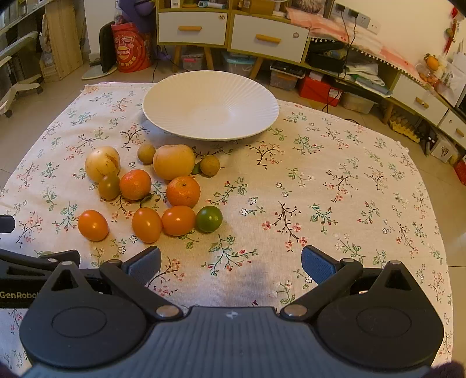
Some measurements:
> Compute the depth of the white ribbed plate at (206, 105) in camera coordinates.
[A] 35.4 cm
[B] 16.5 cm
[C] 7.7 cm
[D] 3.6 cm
A
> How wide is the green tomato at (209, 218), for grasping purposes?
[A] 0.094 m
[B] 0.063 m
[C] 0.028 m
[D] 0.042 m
C
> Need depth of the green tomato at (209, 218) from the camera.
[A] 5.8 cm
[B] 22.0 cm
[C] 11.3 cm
B
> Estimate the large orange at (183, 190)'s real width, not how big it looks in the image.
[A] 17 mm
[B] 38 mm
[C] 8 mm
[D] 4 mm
B
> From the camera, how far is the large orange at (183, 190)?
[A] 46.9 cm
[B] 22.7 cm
B
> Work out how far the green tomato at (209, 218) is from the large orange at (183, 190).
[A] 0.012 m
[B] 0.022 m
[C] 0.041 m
C
